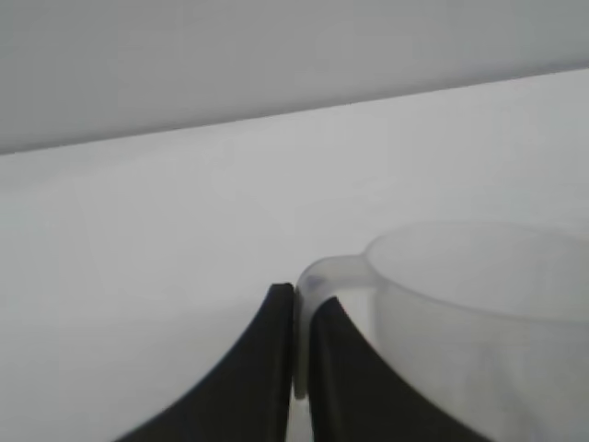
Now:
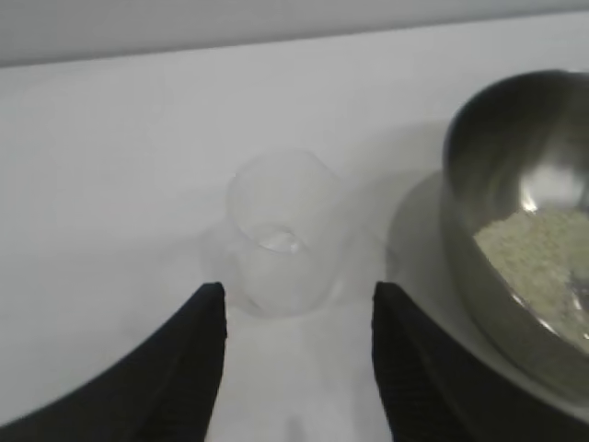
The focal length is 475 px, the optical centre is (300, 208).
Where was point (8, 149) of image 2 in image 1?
[76, 249]
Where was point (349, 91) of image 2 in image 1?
[551, 166]
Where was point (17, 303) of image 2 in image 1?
out of view
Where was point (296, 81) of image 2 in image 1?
[463, 154]
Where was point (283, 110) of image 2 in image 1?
[444, 196]
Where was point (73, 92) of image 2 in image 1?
[169, 176]
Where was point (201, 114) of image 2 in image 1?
[321, 203]
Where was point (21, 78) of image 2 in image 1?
[118, 162]
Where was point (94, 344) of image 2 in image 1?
out of view
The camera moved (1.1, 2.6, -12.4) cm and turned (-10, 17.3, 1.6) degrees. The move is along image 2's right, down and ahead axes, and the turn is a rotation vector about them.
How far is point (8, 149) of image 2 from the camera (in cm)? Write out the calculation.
In image 1: (76, 249)
Lens distortion: small
Corrected for the turn = (76, 249) rotated by (10, -17.3, -1.6) degrees = (-135, 175)
Parallax in x = -135 - 8 = -143 px
Pixels from centre = -135 - 300 = -435 px
Depth = (focal length * move right - pixels from centre * move ahead) / parallax = (475 * 1.1 - (-435) * (-12.4)) / (-143) = (522.5 - 5394) / (-143) = -4871.5 / (-143) = 34.1 cm
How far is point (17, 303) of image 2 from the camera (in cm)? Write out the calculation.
In image 1: out of view, so can't triangulate
Depth by eye ≈ 26.5 cm
